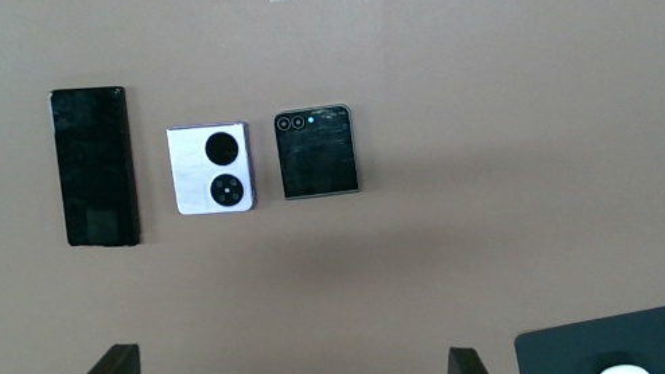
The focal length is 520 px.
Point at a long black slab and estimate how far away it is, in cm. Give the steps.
Location: (97, 167)
Edge pixels: (86, 87), (105, 246)
Span in pixels = sqrt((105 - 86)**2 + (246 - 87)**2) = 160 px
Real span ~ 15.5 cm
Depth = focal length * real span / span in pixels = 520 * 15.5 / 160 = 50.4 cm
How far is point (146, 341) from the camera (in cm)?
53.9
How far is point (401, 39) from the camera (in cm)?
47.1
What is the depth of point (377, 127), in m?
0.487
